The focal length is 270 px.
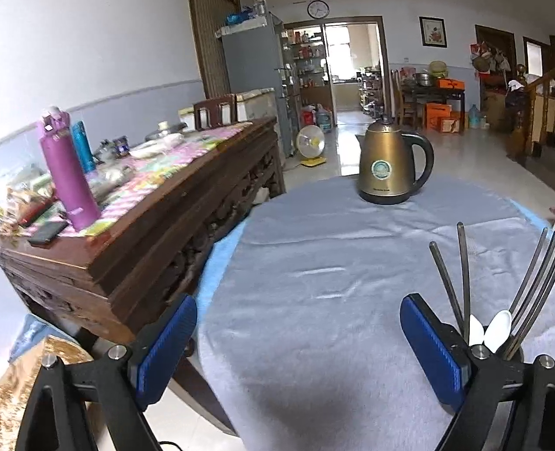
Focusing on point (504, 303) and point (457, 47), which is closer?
point (504, 303)

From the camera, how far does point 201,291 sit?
0.486m

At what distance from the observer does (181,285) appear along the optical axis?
49.3 cm

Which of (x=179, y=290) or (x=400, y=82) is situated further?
(x=400, y=82)

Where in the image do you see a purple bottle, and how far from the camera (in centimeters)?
(67, 176), 33.3 centimeters

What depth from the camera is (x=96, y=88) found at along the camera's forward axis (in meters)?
1.112

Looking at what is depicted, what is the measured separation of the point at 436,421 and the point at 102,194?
0.709 meters

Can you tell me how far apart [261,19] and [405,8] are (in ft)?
8.827

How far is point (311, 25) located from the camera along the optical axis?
11.350ft

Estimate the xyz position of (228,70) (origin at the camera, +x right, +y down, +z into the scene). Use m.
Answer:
(-0.580, -1.736, 2.621)

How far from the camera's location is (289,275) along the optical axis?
0.497 meters

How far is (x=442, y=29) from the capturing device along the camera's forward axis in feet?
9.564

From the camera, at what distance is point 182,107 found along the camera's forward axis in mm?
1963

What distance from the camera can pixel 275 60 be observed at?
2472 millimetres

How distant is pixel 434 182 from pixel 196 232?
711 millimetres

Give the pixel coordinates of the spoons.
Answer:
(496, 327)

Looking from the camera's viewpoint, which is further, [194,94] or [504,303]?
[194,94]

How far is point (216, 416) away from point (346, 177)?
32.63 inches

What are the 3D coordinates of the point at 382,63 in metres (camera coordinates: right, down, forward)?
(1.695, -2.692, 3.607)

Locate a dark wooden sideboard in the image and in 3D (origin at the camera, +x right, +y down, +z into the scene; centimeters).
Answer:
(144, 228), at (-20.9, 0.6, 38.5)
